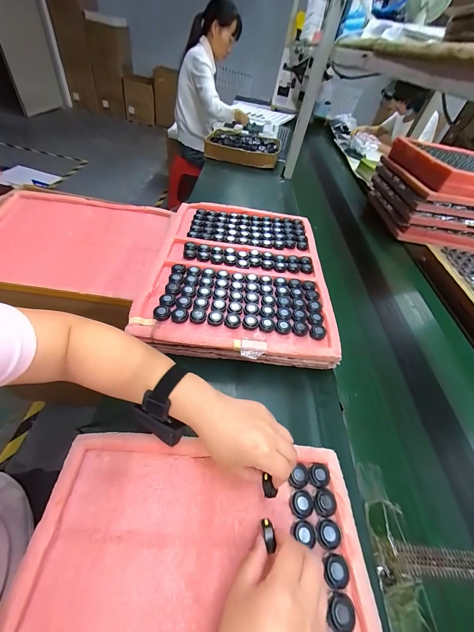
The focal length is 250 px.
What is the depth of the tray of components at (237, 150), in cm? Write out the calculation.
Edges: (205, 139), (278, 154)
Real size: about 38.0 cm
Size in the image = sqrt((278 - 205)^2 + (154 - 139)^2) = 75 px
Depth = focal length * real size / size in the image = 250 * 38.0 / 75 = 126.7 cm
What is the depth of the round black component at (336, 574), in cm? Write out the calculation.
Edges: (336, 553), (336, 590)
Real size: about 4.2 cm
Size in the image = 590 - 553 = 37 px
Depth = focal length * real size / size in the image = 250 * 4.2 / 37 = 28.4 cm
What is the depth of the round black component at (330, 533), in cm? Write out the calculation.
Edges: (328, 519), (328, 550)
Real size: about 3.9 cm
Size in the image = 550 - 519 = 31 px
Depth = focal length * real size / size in the image = 250 * 3.9 / 31 = 31.5 cm
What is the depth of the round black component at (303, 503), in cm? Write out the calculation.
Edges: (301, 490), (301, 519)
Real size: about 3.8 cm
Size in the image = 519 - 490 = 29 px
Depth = focal length * real size / size in the image = 250 * 3.8 / 29 = 32.8 cm
